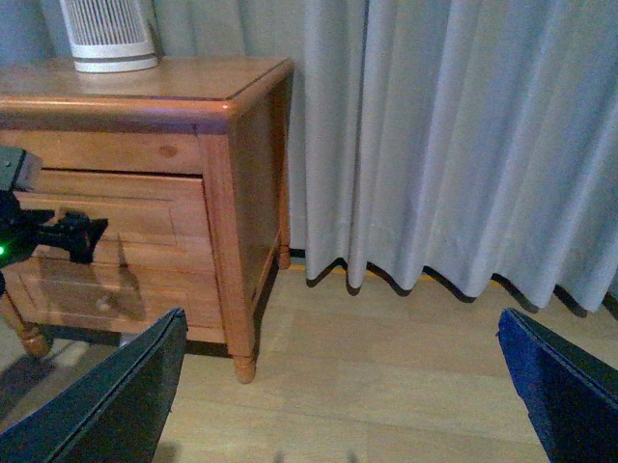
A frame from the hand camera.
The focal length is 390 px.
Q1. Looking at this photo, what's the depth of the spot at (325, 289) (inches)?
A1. 37.1 inches.

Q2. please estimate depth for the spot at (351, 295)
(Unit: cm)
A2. I'd estimate 92.5 centimeters.

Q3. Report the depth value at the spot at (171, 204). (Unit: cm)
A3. Maybe 53.1 centimeters.

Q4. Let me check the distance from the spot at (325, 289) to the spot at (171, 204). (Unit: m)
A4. Around 0.503 meters, point to point.

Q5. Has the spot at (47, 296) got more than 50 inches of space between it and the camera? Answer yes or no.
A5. No

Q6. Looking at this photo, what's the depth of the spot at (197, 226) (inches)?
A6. Somewhere near 21.5 inches.

